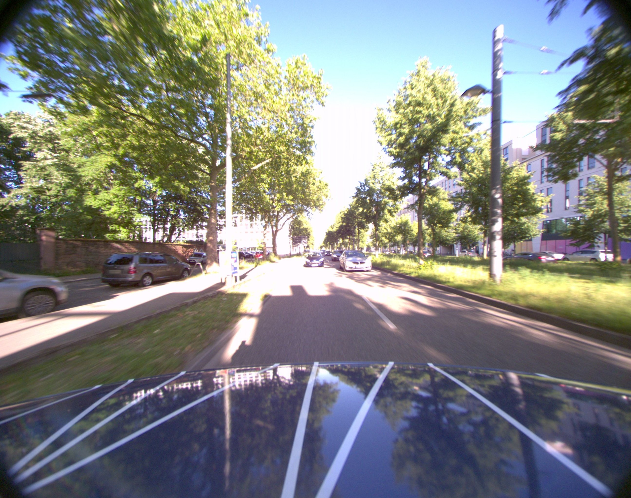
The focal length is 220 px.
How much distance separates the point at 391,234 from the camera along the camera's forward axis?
165 feet

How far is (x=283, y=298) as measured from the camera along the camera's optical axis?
7.62m

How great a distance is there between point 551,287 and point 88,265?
26059 millimetres

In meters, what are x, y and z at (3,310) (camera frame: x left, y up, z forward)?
(6.48, -1.23, 4.59)

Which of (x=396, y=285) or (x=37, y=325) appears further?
(x=396, y=285)

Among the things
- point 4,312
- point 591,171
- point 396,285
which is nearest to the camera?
point 4,312

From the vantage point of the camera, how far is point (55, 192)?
24666 millimetres

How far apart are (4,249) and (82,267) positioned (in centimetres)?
385

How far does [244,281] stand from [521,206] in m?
24.7

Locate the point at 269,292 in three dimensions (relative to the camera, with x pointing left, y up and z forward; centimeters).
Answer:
(174, -150, 807)

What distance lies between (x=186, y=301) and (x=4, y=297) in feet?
10.9

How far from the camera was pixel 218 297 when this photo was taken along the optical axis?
659 cm

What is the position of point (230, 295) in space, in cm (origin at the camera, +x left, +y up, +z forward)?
(282, -143, 726)

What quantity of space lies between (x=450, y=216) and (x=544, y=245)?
88.4ft

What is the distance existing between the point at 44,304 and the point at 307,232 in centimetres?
5592

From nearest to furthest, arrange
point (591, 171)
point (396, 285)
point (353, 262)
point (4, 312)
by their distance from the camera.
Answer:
point (4, 312) < point (396, 285) < point (353, 262) < point (591, 171)

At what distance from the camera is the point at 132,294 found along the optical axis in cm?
852

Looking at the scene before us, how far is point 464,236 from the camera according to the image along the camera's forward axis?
42.5 metres

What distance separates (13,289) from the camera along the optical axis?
4.79 metres

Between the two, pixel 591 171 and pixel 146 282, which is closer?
pixel 146 282

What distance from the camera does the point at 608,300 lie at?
5.41m

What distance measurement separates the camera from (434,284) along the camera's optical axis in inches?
349

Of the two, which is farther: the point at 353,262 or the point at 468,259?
the point at 468,259
